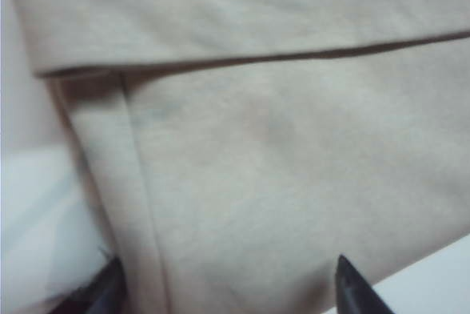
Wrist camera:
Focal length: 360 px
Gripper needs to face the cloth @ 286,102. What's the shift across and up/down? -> right: 0.017 metres, up: 0.024 metres
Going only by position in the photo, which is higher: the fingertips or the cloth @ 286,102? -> the cloth @ 286,102
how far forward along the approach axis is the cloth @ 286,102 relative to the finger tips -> 0.051 metres
